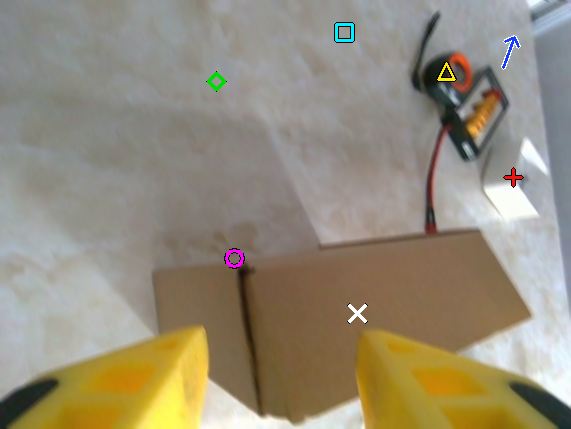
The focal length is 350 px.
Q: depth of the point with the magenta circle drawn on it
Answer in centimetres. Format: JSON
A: {"result_cm": 28}
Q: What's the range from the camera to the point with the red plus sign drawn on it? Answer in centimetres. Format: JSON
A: {"result_cm": 45}
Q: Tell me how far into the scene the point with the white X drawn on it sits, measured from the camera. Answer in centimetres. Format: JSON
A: {"result_cm": 14}
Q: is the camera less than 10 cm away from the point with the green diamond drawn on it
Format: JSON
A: {"result": false}
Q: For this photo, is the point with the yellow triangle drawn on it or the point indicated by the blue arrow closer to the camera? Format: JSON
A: {"result": "point with the yellow triangle drawn on it"}
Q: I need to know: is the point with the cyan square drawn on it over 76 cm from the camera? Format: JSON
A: {"result": false}
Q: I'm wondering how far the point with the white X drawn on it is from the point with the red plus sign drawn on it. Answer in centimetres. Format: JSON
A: {"result_cm": 42}
